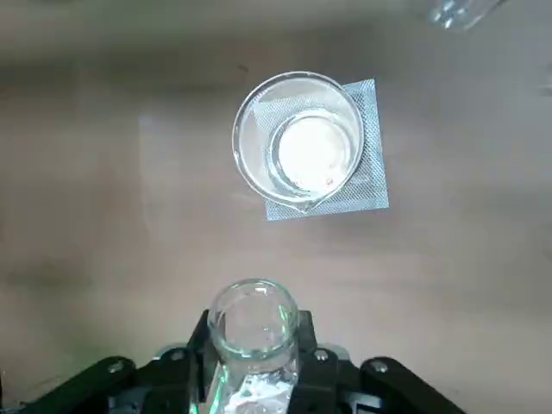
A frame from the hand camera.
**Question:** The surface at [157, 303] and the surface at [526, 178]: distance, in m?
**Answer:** 0.563

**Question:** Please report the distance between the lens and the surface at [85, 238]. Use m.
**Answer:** 0.564

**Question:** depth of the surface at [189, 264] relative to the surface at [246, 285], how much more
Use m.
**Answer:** 0.383

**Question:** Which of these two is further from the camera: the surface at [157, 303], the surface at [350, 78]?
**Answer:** surface at [157, 303]

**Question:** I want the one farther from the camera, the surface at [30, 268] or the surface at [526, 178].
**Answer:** surface at [30, 268]

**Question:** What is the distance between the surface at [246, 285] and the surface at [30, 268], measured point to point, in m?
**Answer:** 0.625

